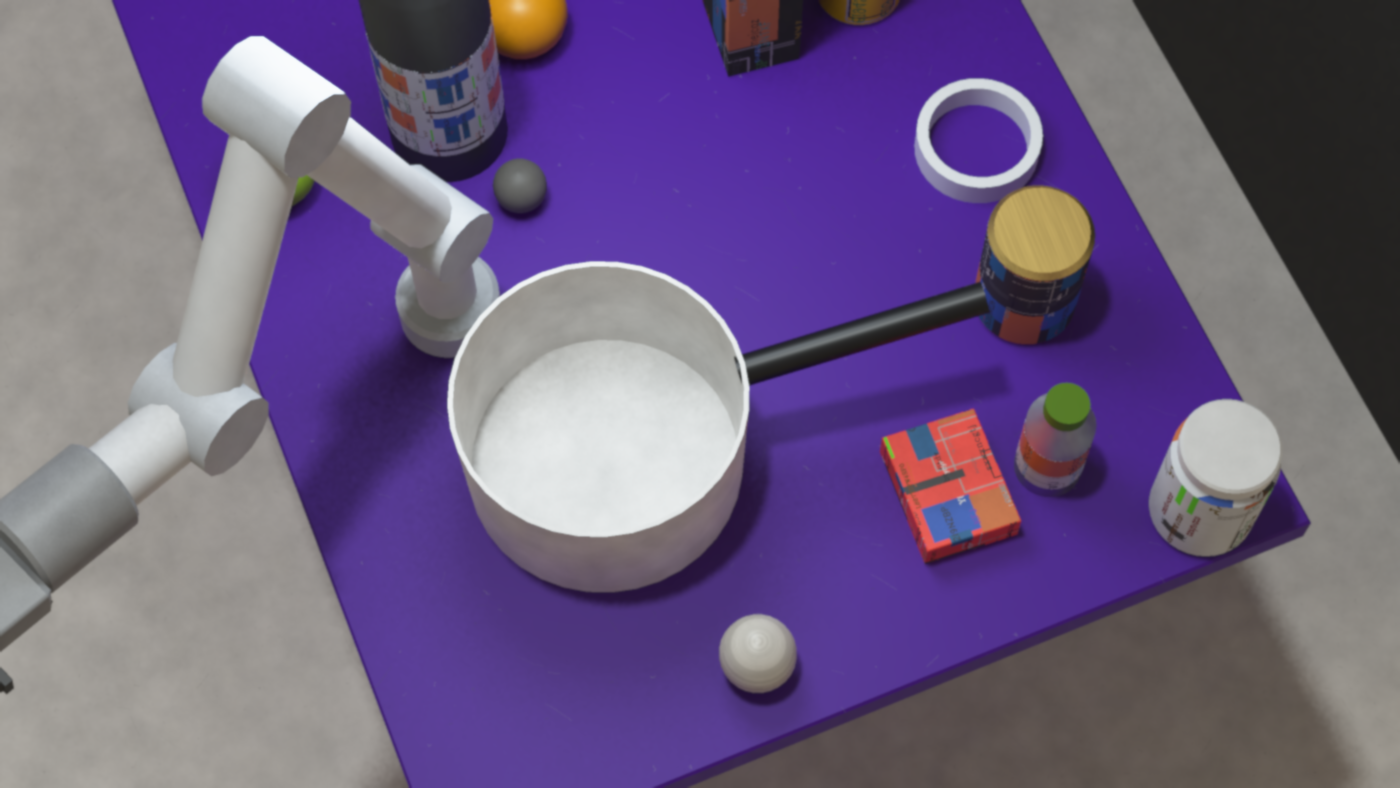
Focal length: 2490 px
Any idea how far the pot at 626,416 is from the ball at 519,185?
=> About 0.6 ft, straight-line.
what is distance of the jar at 1216,477 to the camera
=> 5.3 ft.
How distant is the jar at 1216,477 from point 850,238?
=> Estimated: 1.1 ft.
At what distance from the camera does point 850,238 appear?
=> 6.0 ft, roughly.
How much distance separates the camera from the pot at 626,416?
=> 5.8 ft from the camera.
What depth would a depth sensor at the camera report for point 1267,283?
=> About 8.2 ft.
